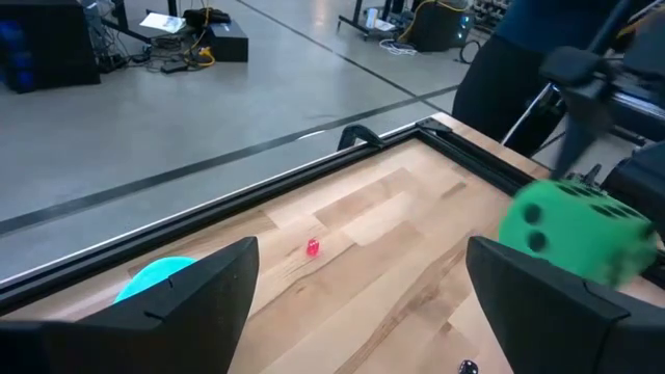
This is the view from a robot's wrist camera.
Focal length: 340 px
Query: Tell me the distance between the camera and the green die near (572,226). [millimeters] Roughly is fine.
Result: 244 millimeters
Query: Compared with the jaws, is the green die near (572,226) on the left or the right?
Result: Right
